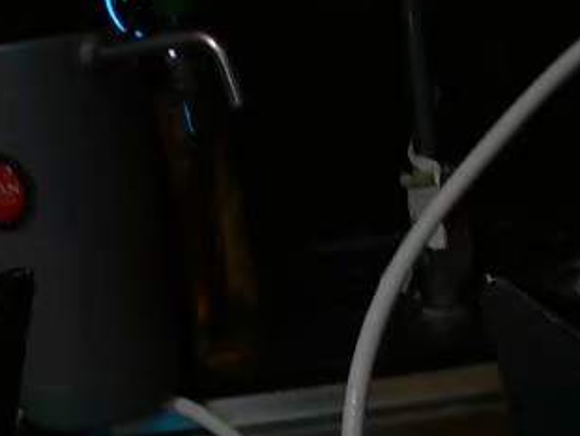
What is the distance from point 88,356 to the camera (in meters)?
0.456

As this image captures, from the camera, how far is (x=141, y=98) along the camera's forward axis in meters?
0.455

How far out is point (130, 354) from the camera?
0.468 metres

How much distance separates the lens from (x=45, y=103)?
41.1cm

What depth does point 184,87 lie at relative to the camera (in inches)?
19.05

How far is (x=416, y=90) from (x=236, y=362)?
222 mm

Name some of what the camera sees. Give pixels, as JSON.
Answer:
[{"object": "grey water filter jug", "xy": [75, 229]}]

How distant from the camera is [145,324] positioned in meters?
0.473

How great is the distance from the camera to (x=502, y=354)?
112mm

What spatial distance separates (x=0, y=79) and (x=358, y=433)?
0.877 feet

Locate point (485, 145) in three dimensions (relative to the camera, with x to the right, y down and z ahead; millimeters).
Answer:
(103, -39, 416)

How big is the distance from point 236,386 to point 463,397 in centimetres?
14.5

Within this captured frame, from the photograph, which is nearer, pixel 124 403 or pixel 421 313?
pixel 124 403

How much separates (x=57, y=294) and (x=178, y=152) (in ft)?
0.393

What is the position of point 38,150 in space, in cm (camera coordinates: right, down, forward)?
(-14.3, -3.8, 41.5)

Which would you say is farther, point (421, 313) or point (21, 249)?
point (421, 313)

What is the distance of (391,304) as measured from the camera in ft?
1.337

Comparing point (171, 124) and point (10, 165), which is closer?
point (10, 165)
